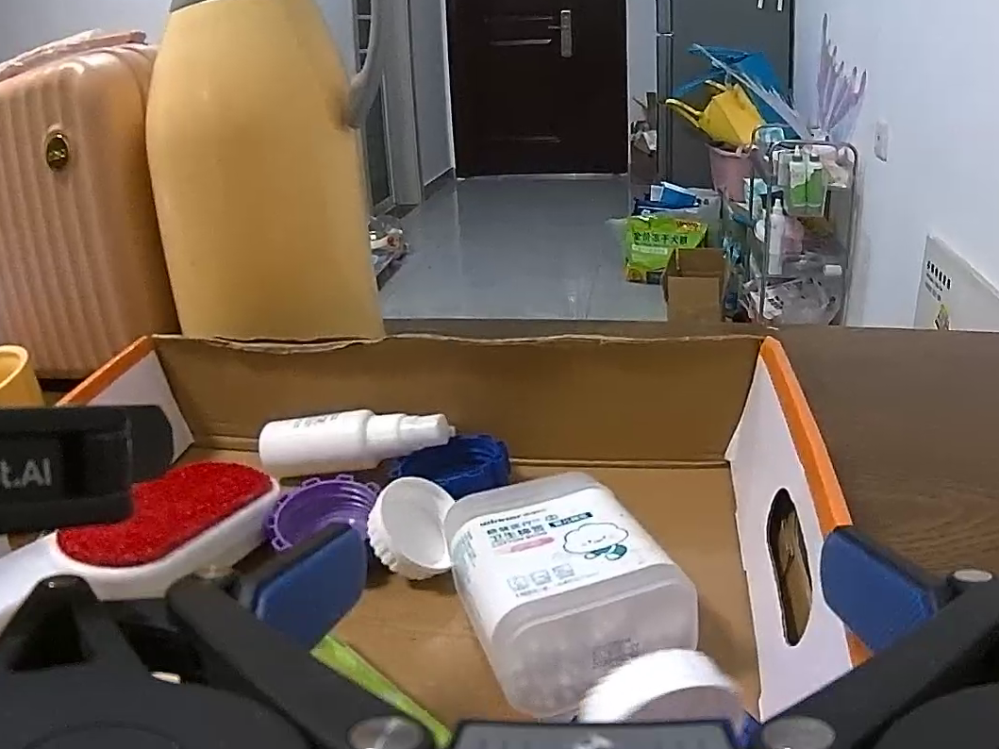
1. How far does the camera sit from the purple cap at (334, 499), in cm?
around 28.6cm
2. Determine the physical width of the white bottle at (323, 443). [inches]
around 1.1in
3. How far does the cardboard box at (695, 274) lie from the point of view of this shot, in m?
around 2.057m
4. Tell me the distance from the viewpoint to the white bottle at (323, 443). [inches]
around 12.2in
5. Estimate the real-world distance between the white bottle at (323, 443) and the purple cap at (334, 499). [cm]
around 3.4cm
